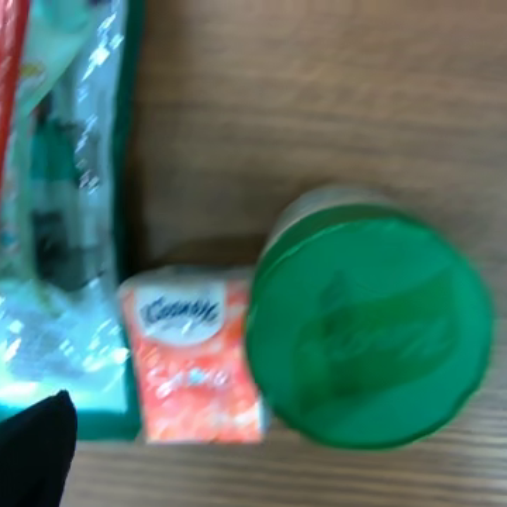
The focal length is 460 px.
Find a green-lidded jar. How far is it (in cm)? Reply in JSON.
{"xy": [369, 324], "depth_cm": 11.6}
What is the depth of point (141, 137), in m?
0.189
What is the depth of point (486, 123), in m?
0.183
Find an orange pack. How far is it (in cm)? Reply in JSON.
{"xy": [192, 357], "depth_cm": 18.3}
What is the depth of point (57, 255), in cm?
18.8
